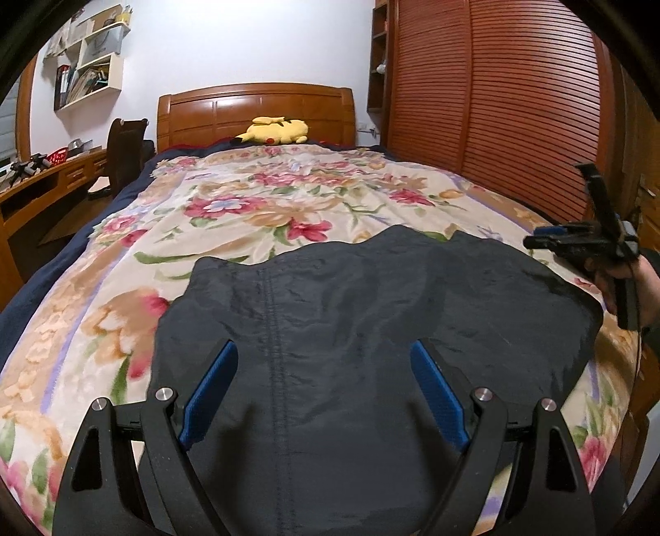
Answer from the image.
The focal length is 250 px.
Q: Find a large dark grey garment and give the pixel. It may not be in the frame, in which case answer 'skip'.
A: (351, 330)
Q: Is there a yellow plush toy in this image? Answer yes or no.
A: Yes
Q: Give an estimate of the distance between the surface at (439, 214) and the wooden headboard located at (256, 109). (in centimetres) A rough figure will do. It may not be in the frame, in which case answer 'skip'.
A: 150 centimeters
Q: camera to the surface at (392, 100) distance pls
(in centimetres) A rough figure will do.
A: 140 centimeters
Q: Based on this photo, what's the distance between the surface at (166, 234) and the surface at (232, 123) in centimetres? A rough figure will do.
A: 140 centimeters
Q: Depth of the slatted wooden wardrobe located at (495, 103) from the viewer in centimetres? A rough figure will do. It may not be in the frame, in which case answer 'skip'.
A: 73 centimeters
